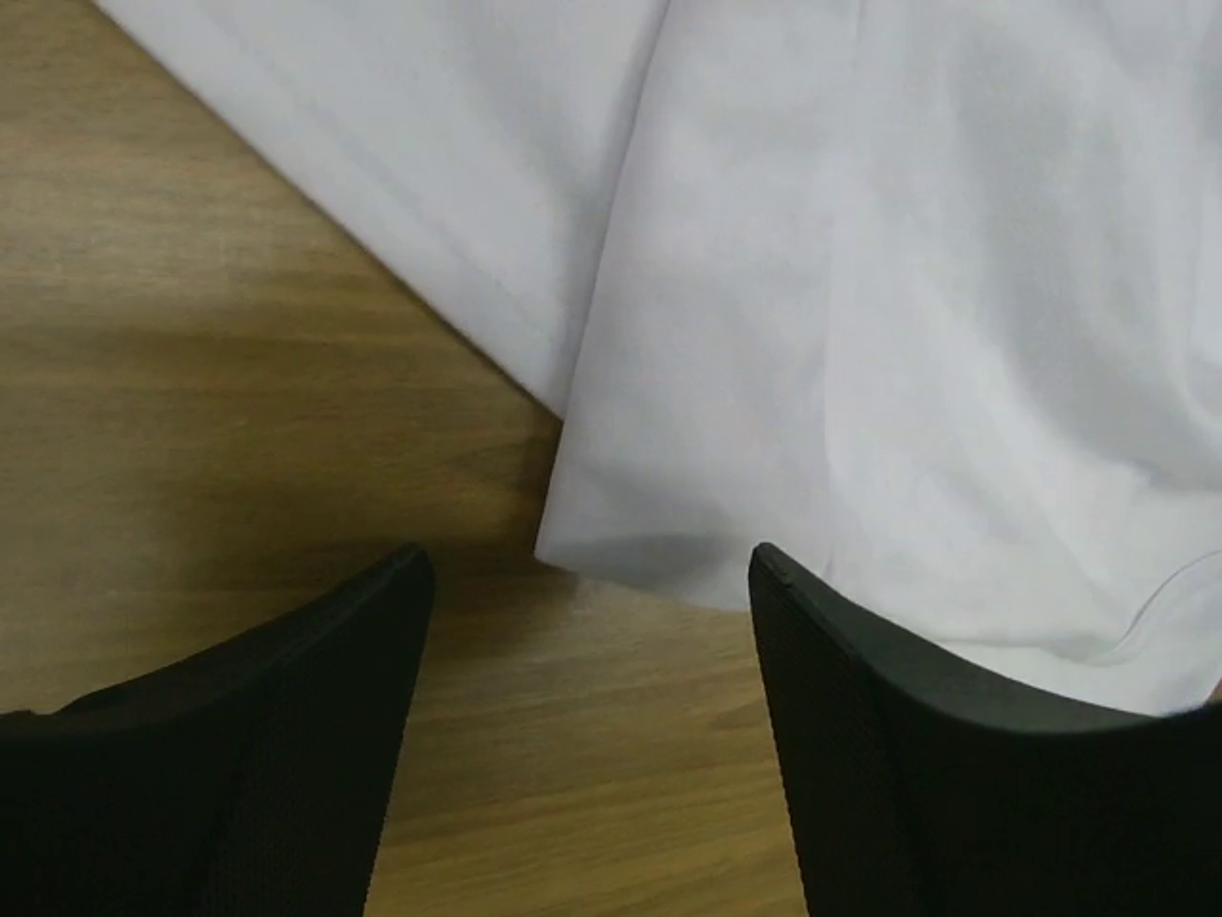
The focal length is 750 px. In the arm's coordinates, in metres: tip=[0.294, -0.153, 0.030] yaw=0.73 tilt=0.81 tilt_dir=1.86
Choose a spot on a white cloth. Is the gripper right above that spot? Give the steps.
White cloth: pixel (902, 342)
Spot straight below the gripper: (555, 542)
Error right in the image: about 0.095 m
Error up in the image: about 0.044 m
Image right, in the arm's axes = (cos(yaw), sin(yaw)) = (cos(0.73), sin(0.73)) = (0.745, 0.667)
Image up, in the arm's axes = (-sin(yaw), cos(yaw)) = (-0.667, 0.745)
Move = error right * image right + error up * image up = 0.095 * (0.745, 0.667) + 0.044 * (-0.667, 0.745) = (0.041, 0.096) m
Goal = tip + move = (0.294, -0.153) + (0.041, 0.096) = (0.335, -0.057) m
Distance to move = sqrt(0.041^2 + 0.096^2) = 0.104 m
Lined up (within 0.02 m)? 0.104 >= 0.02, so no
